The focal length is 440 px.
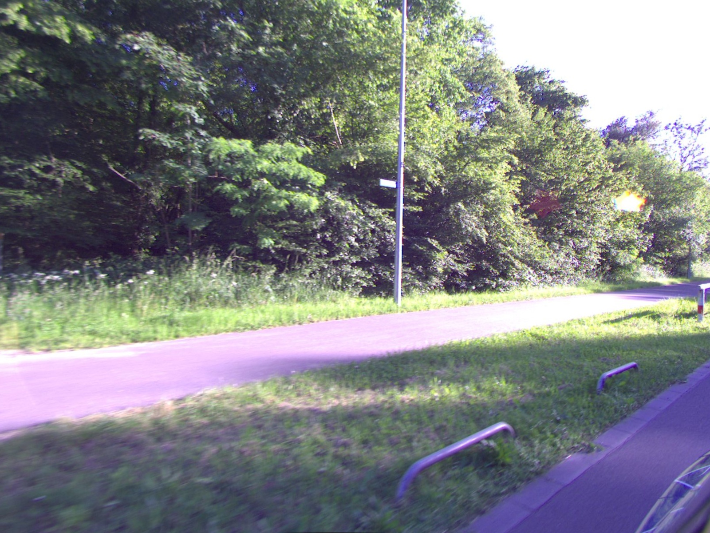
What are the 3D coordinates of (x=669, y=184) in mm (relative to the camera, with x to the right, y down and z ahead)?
(23615, -5926, 34266)

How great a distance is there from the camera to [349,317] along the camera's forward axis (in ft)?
31.9

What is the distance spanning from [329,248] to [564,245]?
1279cm

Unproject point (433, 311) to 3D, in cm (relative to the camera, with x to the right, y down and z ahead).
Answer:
(193, 107, 1099)

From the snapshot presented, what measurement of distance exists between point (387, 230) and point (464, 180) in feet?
11.1

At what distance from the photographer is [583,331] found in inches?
353

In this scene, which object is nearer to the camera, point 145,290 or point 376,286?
point 145,290

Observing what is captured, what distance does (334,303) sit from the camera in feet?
34.0

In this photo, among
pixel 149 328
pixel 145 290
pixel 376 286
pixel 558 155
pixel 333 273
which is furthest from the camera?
pixel 558 155

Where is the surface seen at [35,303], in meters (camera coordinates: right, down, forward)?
(-5.94, 0.67, 7.93)

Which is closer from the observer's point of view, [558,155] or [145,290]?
[145,290]

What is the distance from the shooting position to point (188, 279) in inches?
366

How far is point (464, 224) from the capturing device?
13.8 m

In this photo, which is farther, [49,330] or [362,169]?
[362,169]

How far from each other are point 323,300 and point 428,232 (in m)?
4.99

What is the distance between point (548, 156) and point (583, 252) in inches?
183

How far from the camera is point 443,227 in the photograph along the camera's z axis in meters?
14.0

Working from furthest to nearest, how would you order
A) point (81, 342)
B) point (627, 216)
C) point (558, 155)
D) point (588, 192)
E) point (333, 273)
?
1. point (627, 216)
2. point (558, 155)
3. point (588, 192)
4. point (333, 273)
5. point (81, 342)

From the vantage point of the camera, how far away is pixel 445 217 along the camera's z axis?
13.9 m

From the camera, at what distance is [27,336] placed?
660 cm

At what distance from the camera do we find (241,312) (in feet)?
27.3

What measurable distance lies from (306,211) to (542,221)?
496 inches

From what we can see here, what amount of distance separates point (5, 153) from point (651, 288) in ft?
88.9
